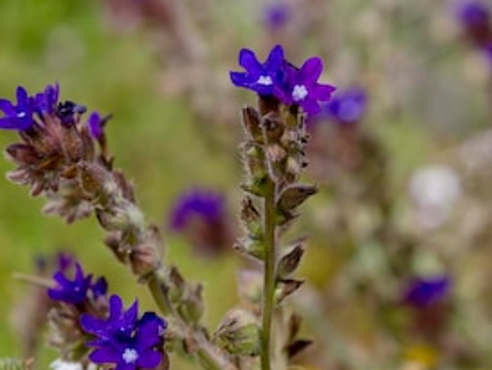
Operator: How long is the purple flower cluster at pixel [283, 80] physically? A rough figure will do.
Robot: 2 centimetres or so.
